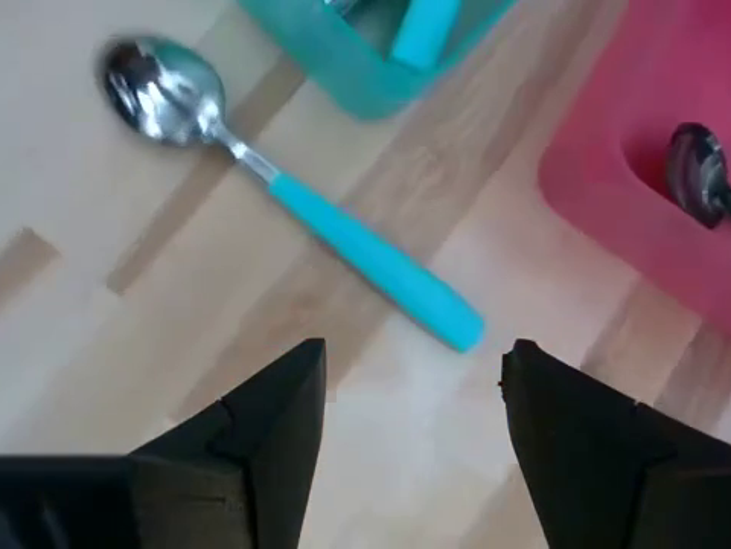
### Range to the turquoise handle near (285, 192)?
202 millimetres

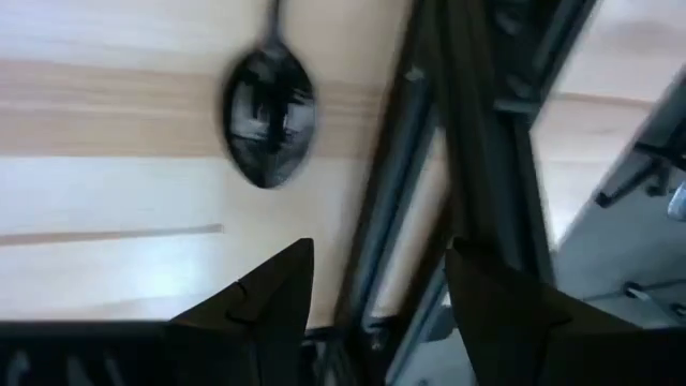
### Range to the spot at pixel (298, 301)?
87 millimetres

